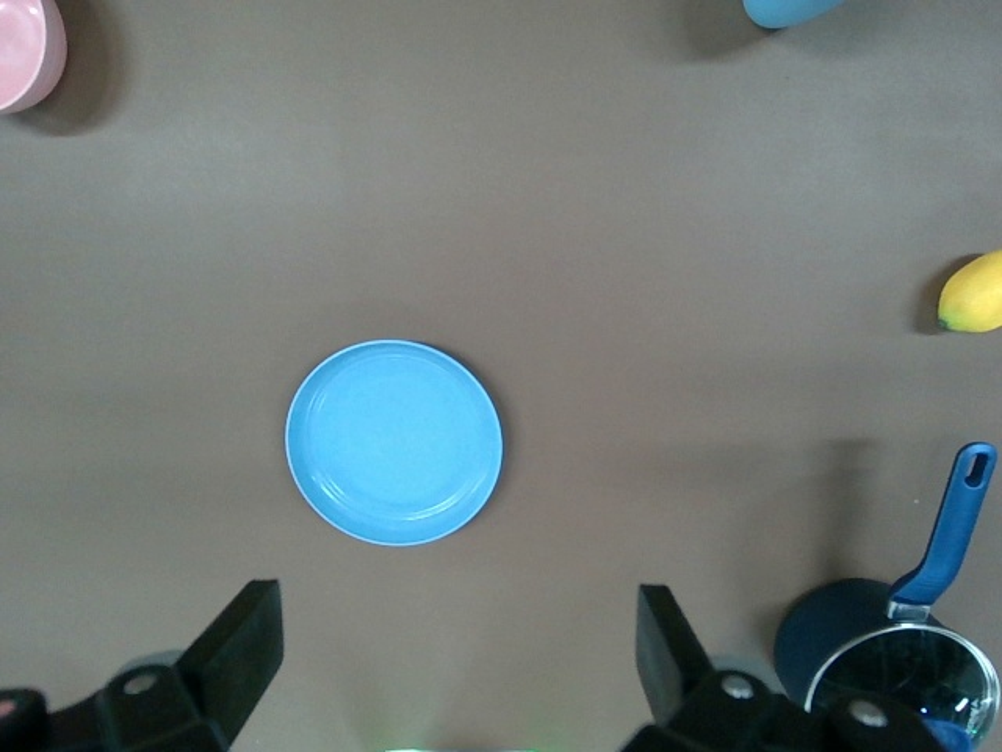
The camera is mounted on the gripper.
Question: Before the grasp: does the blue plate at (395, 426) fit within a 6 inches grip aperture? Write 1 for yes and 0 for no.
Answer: 0

